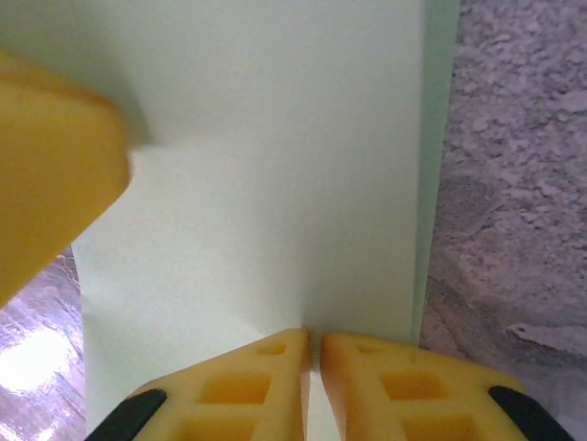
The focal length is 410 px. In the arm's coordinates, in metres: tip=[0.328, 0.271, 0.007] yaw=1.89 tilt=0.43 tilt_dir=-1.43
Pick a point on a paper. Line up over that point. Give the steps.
Paper: pixel (260, 62)
Spot straight below the gripper: (330, 345)
Error right in the image ≈ -0.010 m
Error up in the image ≈ 0.062 m
Image right, in the arm's axes = (cos(yaw), sin(yaw)) = (cos(1.89), sin(1.89)) = (-0.314, 0.949)
Image up, in the arm's axes = (-sin(yaw), cos(yaw)) = (-0.949, -0.314)
Move = error right * image right + error up * image up = -0.010 * (-0.314, 0.949) + 0.062 * (-0.949, -0.314) = (-0.056, -0.029) m
New position = tip + move = (0.328, 0.271) + (-0.056, -0.029) = (0.272, 0.242) m
Distance to move = sqrt((-0.056)^2 + (-0.029)^2) = 0.063 m
Lined up before the move (within 0.02 m)? 0.063 >= 0.02, so no
